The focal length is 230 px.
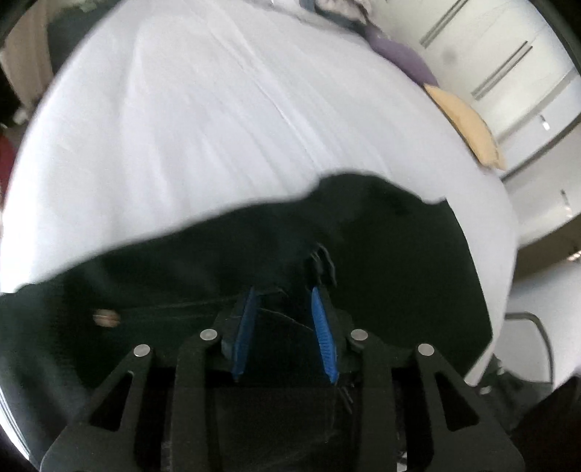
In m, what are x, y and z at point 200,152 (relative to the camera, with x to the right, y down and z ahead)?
(-0.093, -0.086, 0.208)

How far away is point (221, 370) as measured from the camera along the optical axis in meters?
0.063

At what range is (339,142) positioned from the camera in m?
0.308

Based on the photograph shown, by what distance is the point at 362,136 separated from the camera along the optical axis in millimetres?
343

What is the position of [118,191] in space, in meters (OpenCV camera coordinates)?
(-0.157, -0.041, 0.158)

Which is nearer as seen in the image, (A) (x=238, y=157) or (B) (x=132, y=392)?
(B) (x=132, y=392)

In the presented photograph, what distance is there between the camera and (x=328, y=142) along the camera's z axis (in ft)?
0.969

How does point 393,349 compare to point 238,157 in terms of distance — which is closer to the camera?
point 393,349

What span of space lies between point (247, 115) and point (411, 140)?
0.385 m

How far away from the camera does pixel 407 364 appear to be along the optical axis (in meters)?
0.064

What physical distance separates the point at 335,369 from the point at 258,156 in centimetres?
22.0

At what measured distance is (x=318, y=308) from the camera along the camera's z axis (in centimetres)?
10.5

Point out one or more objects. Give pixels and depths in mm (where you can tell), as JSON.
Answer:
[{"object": "small metal button", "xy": [106, 318]}, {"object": "tan cushion", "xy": [469, 126]}, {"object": "bed", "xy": [180, 119], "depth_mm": 217}, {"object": "pants", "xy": [400, 262]}]

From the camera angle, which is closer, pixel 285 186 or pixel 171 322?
pixel 171 322

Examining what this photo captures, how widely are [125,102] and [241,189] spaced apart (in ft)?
0.714

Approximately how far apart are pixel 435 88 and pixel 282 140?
988 millimetres

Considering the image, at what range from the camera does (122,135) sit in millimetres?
180

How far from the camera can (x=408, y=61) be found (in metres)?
0.717
